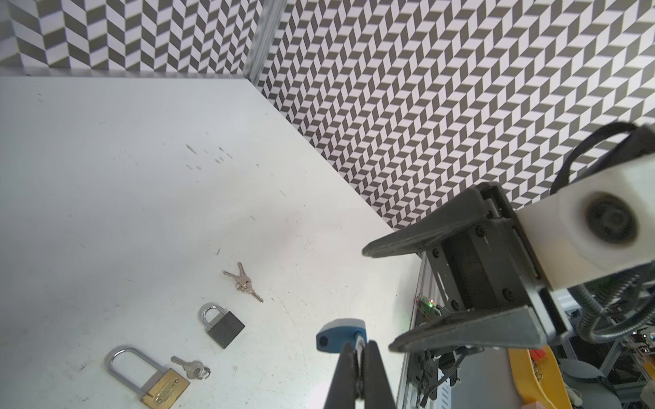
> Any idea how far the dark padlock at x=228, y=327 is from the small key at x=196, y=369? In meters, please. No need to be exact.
I'd say 0.05 meters.
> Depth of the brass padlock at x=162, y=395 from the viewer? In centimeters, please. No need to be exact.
22 centimeters, roughly.
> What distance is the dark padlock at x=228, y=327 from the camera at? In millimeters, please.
Roughly 285 millimeters.
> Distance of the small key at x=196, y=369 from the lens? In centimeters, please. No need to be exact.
Looks like 25 centimeters.
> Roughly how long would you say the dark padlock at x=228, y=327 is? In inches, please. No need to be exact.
It measures roughly 2 inches.
